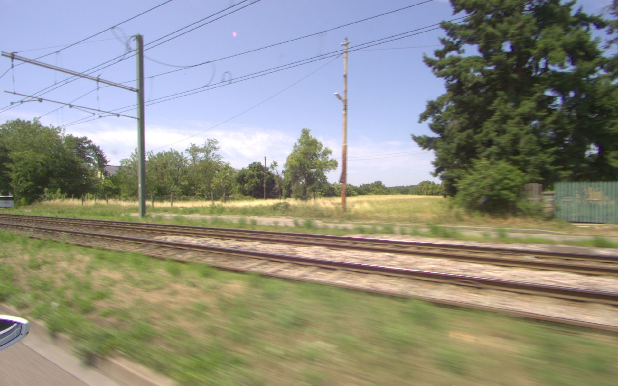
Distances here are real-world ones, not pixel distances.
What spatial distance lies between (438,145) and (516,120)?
5279mm

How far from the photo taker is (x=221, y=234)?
36.7ft

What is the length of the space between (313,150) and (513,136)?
88.9ft

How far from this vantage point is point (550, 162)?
681 inches

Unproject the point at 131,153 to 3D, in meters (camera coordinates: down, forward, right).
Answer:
(-8.01, 57.67, -32.42)

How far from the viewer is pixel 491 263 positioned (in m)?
6.80

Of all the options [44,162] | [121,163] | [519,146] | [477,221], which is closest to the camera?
[477,221]

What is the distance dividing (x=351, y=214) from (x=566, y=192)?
34.9 feet

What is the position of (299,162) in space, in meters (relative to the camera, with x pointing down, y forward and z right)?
(-4.63, 41.87, -1.30)

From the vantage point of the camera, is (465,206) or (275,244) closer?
(275,244)

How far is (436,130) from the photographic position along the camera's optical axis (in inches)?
929

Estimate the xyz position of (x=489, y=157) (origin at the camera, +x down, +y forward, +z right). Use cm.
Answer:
(-233, 1840, 1049)

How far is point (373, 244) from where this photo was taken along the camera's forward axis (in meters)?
9.71

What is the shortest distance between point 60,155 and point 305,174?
3910cm

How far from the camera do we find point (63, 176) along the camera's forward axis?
47.7 m

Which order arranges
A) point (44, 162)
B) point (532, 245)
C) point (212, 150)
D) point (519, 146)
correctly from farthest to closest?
point (212, 150), point (44, 162), point (519, 146), point (532, 245)

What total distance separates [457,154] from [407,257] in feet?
50.8

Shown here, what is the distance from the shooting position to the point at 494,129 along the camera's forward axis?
2012cm

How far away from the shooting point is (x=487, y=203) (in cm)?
1651

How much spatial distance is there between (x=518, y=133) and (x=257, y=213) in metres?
17.3

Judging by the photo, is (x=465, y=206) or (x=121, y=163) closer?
(x=465, y=206)

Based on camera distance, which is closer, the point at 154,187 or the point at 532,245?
the point at 532,245

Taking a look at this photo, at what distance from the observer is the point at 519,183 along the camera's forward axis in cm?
1521
